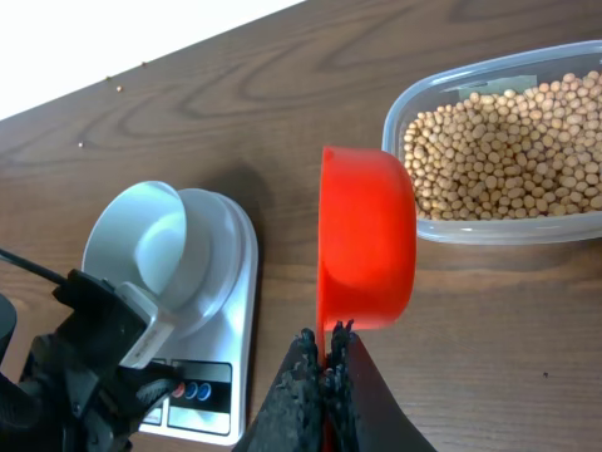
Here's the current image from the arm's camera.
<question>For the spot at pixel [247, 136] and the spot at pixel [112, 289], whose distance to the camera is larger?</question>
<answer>The spot at pixel [247, 136]</answer>
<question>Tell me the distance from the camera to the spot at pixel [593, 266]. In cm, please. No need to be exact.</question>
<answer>Approximately 25 cm</answer>
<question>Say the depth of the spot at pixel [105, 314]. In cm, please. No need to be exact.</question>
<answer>Approximately 26 cm</answer>
